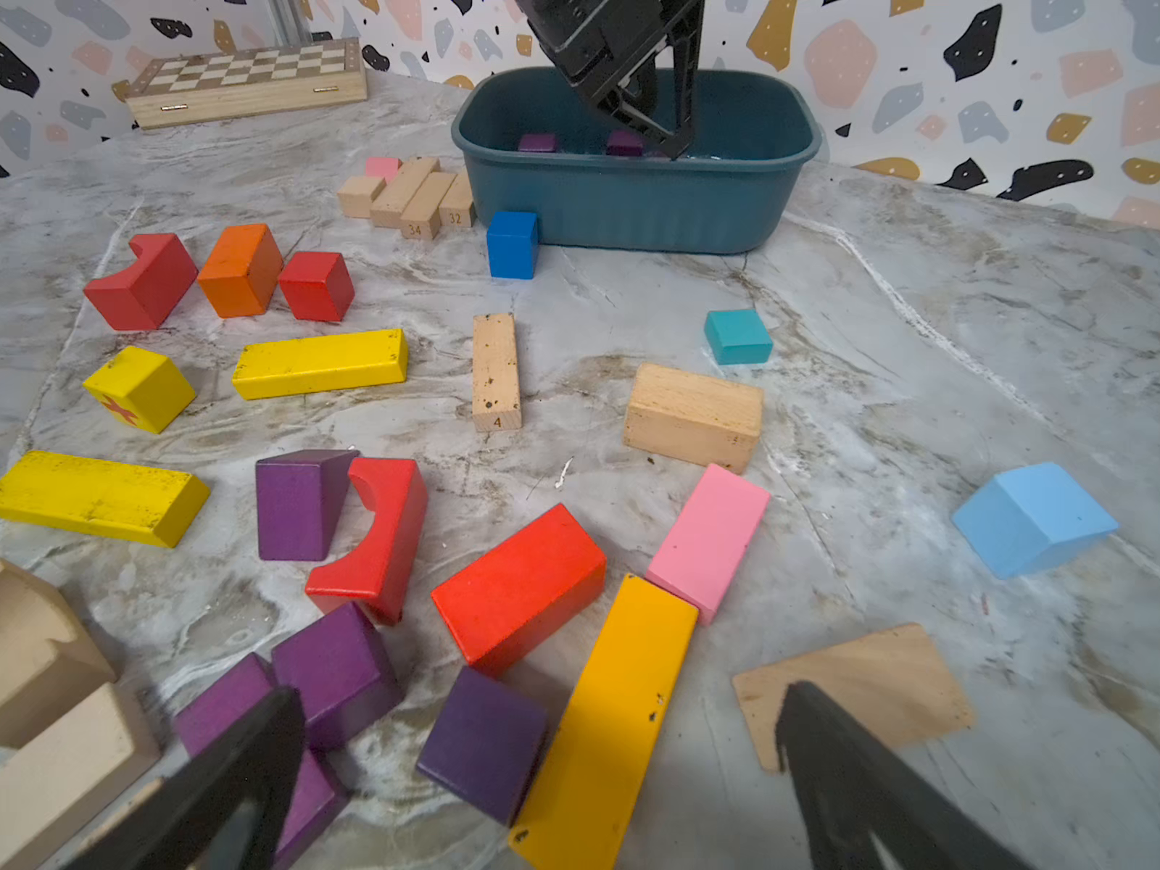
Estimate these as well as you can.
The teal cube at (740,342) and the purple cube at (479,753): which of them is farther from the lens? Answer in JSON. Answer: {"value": "teal cube"}
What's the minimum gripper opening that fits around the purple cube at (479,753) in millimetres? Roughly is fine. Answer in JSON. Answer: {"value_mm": 32}
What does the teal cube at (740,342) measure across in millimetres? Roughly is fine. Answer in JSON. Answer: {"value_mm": 33}
